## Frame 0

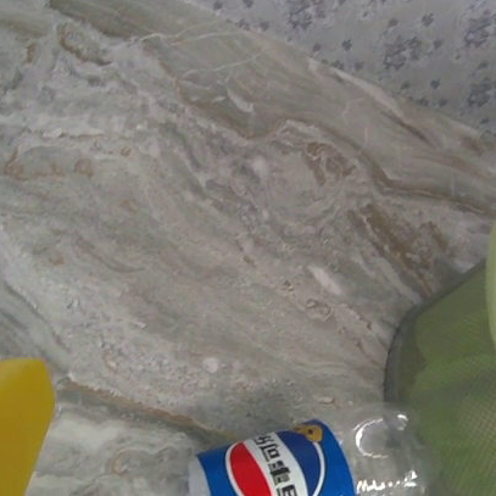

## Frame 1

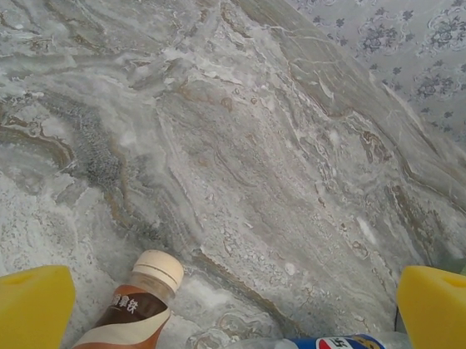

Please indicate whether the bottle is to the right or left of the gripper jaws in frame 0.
right

